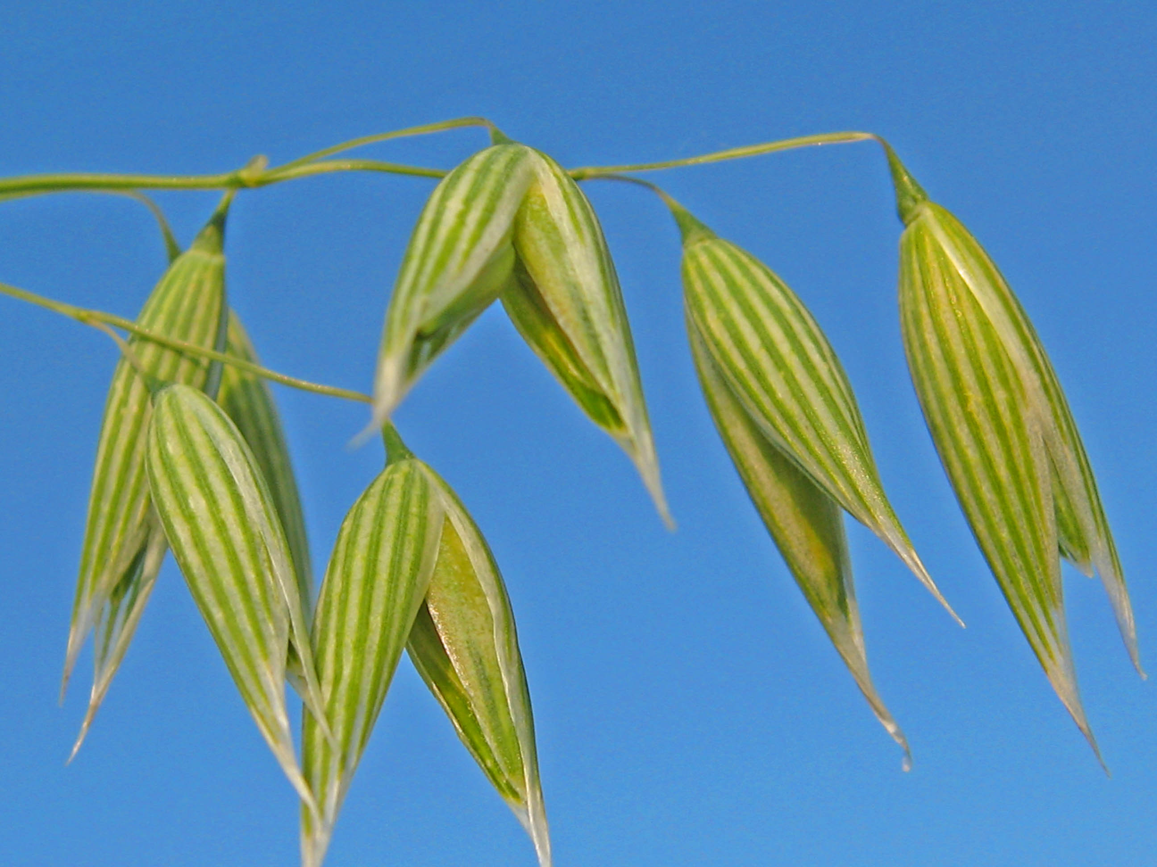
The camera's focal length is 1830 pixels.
The pointed tip of husk at <1119, 604> appears at a camera distance of 2.9 inches.
The thin stem at <728, 155> is at a depth of 3.0 inches.
From the viewpoint of this photo, the striped husk at <1002, 437> is 2.8 inches away.
The distance from the camera to the surface at <989, 343> is 2.9 inches.
From the viewpoint of this photo, the surface at <491, 238> is 2.5 inches away.
The straight-line distance between the striped husk at <1002, 437> and the surface at <143, 555> is 1.4 inches.
The distance from the surface at <382, 526> to the thin stem at <728, 155> is 0.8 inches.
The estimated depth of the surface at <143, 555> from the camera is 2.9 inches.
